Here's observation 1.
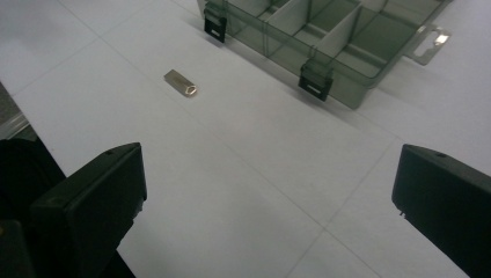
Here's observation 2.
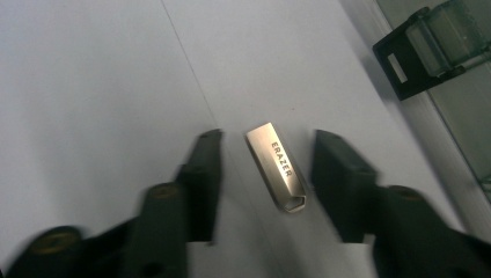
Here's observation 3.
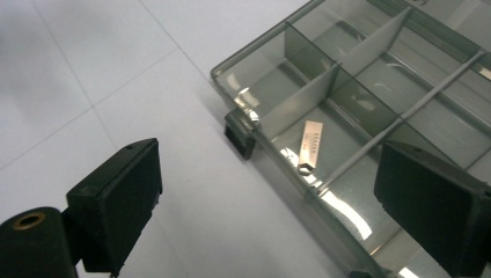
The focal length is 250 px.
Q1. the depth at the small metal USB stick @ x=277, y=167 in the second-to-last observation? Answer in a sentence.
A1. From where the picture was taken, the small metal USB stick @ x=277, y=167 in the second-to-last observation is about 107 millimeters away.

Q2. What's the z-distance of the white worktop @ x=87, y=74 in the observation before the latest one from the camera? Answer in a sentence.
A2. The white worktop @ x=87, y=74 in the observation before the latest one sits 116 millimeters from the camera.

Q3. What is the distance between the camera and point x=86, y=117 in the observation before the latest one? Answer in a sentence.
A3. The range from the camera to point x=86, y=117 in the observation before the latest one is 113 millimeters.

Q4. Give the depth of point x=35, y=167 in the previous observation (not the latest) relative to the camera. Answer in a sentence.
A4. The camera depth at point x=35, y=167 in the previous observation (not the latest) is 111 millimeters.

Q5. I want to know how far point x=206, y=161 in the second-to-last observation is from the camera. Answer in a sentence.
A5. The image puts point x=206, y=161 in the second-to-last observation at a depth of 72 millimeters.

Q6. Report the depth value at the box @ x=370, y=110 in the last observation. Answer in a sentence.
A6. From the lens, the box @ x=370, y=110 in the last observation is about 155 millimeters away.

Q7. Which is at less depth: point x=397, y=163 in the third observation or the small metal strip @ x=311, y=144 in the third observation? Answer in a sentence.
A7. Out of point x=397, y=163 in the third observation and the small metal strip @ x=311, y=144 in the third observation, closest to the camera is point x=397, y=163 in the third observation.

